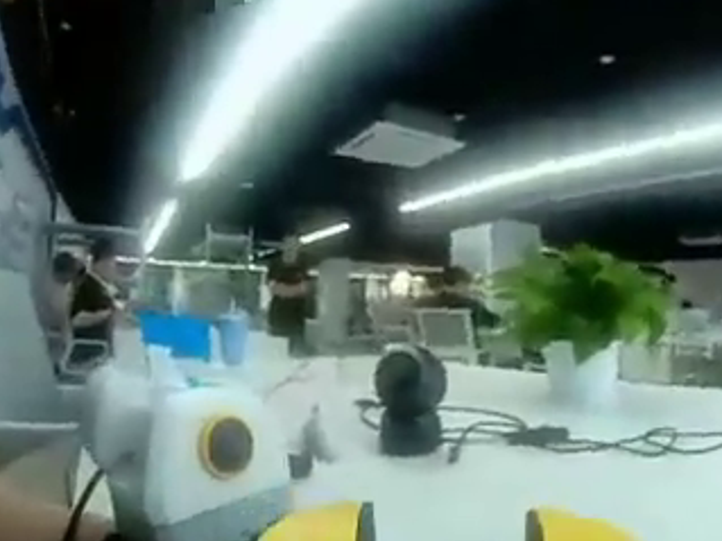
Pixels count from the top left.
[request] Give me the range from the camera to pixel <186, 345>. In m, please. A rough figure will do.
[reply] 1.37 metres.
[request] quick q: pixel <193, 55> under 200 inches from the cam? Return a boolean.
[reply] True
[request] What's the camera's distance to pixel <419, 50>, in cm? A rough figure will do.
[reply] 278 centimetres.
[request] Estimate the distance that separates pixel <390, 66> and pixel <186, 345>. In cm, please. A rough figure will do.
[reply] 235 centimetres.
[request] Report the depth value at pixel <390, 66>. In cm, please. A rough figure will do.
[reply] 299 centimetres.
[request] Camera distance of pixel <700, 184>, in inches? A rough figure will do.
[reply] 145 inches.
